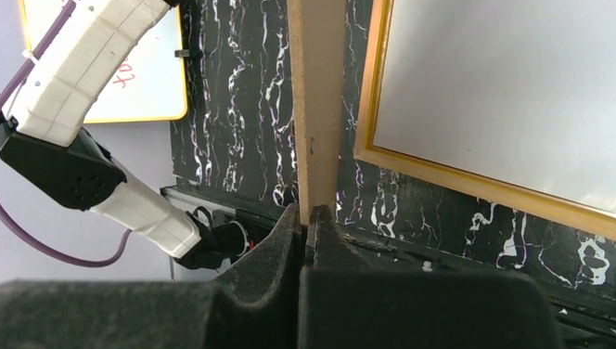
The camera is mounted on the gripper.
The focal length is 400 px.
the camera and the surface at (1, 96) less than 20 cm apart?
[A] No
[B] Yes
A
